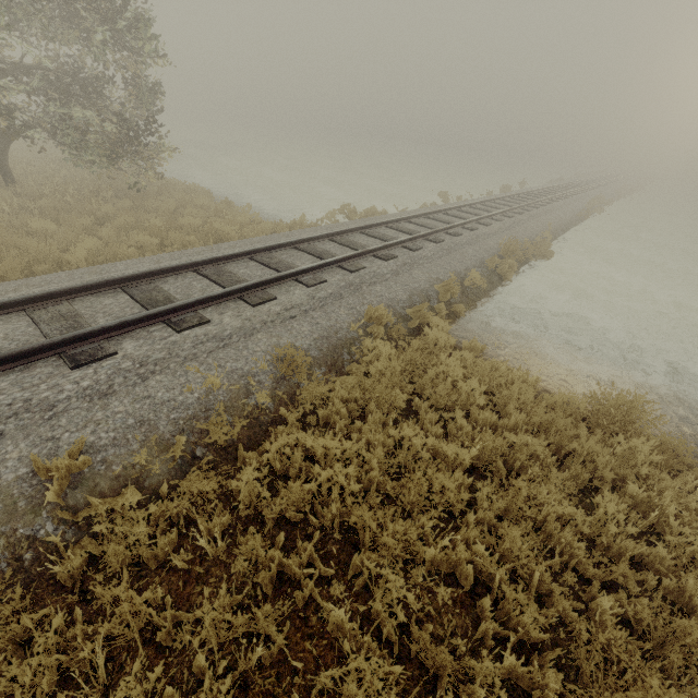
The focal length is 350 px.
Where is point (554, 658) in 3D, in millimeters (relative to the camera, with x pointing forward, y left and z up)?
(3105, -1829, -2751)

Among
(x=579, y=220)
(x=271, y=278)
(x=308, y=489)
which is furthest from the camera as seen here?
(x=579, y=220)

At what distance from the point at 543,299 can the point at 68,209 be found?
582 inches

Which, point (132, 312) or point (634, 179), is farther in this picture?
point (634, 179)

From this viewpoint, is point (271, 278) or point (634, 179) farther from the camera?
point (634, 179)

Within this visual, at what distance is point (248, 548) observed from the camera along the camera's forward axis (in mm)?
3346

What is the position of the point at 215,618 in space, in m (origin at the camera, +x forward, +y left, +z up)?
(2.81, 1.08, -2.18)

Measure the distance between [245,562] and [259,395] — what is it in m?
2.03

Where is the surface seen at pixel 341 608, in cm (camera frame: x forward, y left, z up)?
(324, 7, -241)

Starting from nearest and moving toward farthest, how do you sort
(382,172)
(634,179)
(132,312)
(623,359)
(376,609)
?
(376,609) < (132,312) < (623,359) < (382,172) < (634,179)

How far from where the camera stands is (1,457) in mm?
3520

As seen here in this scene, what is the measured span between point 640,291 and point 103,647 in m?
16.6

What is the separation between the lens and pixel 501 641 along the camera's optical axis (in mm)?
3162

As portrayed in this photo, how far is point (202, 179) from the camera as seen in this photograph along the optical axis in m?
19.2

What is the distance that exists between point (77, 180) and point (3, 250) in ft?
24.4

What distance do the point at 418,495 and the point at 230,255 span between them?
6360 mm

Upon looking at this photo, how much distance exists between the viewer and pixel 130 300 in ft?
19.9

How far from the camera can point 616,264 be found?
51.9 ft

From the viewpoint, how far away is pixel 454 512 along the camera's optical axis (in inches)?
163

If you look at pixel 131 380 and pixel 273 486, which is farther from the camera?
pixel 131 380

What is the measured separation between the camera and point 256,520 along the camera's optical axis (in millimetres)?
3830

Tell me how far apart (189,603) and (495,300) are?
952cm
